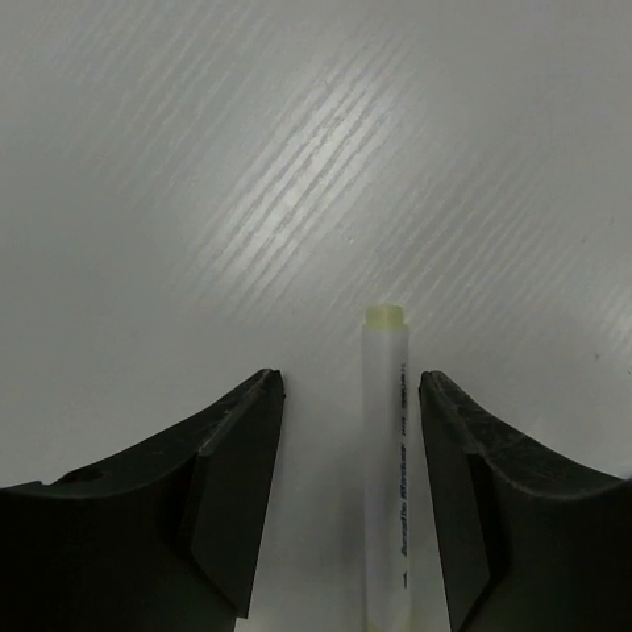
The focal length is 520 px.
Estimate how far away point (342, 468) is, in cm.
14.2
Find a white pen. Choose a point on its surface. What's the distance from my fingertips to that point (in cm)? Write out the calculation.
Where the fingertips would meet: pixel (348, 379), depth ≈ 14.9 cm
White pen: pixel (383, 332), depth ≈ 14.0 cm
Forward = object depth - fingertip depth = 14.0 - 14.9 = -0.9 cm
Right of the fingertips ≈ 1.0 cm
Down from the fingertips ≈ -1.4 cm
Straight-line distance = sqrt(forward^2 + right^2 + down^2) = sqrt((-0.9)^2 + 1.0^2 + (-1.4)^2) = 1.9 cm
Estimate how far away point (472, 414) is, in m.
0.10
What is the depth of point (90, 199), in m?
0.14
